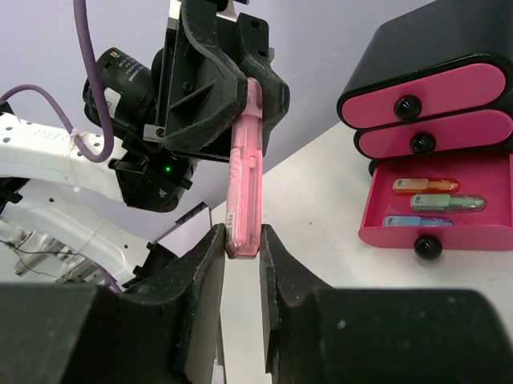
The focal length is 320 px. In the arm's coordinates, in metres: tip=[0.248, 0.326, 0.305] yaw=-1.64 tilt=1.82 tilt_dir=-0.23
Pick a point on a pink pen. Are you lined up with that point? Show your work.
Pink pen: pixel (246, 159)
Spot straight below the gripper: (243, 231)
Gap right in the image ≈ 0.018 m
Gap up in the image ≈ 0.013 m
Image right, in the arm's axes = (cos(yaw), sin(yaw)) = (cos(-1.64), sin(-1.64)) = (-0.069, -0.998)
Image up, in the arm's axes = (-sin(yaw), cos(yaw)) = (0.998, -0.069)
Move = gap right × image right + gap up × image up = 0.018 × (-0.069, -0.998) + 0.013 × (0.998, -0.069) = (0.012, -0.019) m
Target = tip + move = (0.248, 0.326) + (0.012, -0.019) = (0.260, 0.307) m
Distance to move = √(0.012² + (-0.019)²) = 0.022 m
Lined up (within 0.02 m)? 0.022 ≥ 0.02, so no
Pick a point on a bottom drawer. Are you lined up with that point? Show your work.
Bottom drawer: pixel (482, 172)
Spot straight below the gripper: (243, 231)
Gap right in the image ≈ 0.201 m
Gap up in the image ≈ 0.245 m
Image right, in the arm's axes = (cos(yaw), sin(yaw)) = (cos(-1.64), sin(-1.64)) = (-0.069, -0.998)
Image up, in the arm's axes = (-sin(yaw), cos(yaw)) = (0.998, -0.069)
Move = gap right × image right + gap up × image up = 0.201 × (-0.069, -0.998) + 0.245 × (0.998, -0.069) = (0.231, -0.218) m
Target = tip + move = (0.248, 0.326) + (0.231, -0.218) = (0.479, 0.108) m
Distance to move = √(0.231² + (-0.218)²) = 0.318 m
Lined up (within 0.02 m)? 0.318 ≥ 0.02, so no
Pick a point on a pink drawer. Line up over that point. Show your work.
Pink drawer: pixel (479, 128)
Spot straight below the gripper: (243, 231)
Gap right in the image ≈ 0.201 m
Gap up in the image ≈ 0.225 m
Image right, in the arm's axes = (cos(yaw), sin(yaw)) = (cos(-1.64), sin(-1.64)) = (-0.069, -0.998)
Image up, in the arm's axes = (-sin(yaw), cos(yaw)) = (0.998, -0.069)
Move = gap right × image right + gap up × image up = 0.201 × (-0.069, -0.998) + 0.225 × (0.998, -0.069) = (0.211, -0.216) m
Target = tip + move = (0.248, 0.326) + (0.211, -0.216) = (0.459, 0.110) m
Distance to move = √(0.211² + (-0.216)²) = 0.302 m
Lined up before the move (within 0.02 m)? 0.302 ≥ 0.02, so no
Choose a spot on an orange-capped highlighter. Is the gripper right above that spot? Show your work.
Orange-capped highlighter: pixel (403, 186)
Spot straight below the gripper: (243, 231)
Gap right in the image ≈ 0.109 m
Gap up in the image ≈ 0.274 m
Image right, in the arm's axes = (cos(yaw), sin(yaw)) = (cos(-1.64), sin(-1.64)) = (-0.069, -0.998)
Image up, in the arm's axes = (-sin(yaw), cos(yaw)) = (0.998, -0.069)
Move = gap right × image right + gap up × image up = 0.109 × (-0.069, -0.998) + 0.274 × (0.998, -0.069) = (0.266, -0.128) m
Target = tip + move = (0.248, 0.326) + (0.266, -0.128) = (0.514, 0.198) m
Distance to move = √(0.266² + (-0.128)²) = 0.295 m
Lined up (within 0.02 m)? 0.295 ≥ 0.02, so no
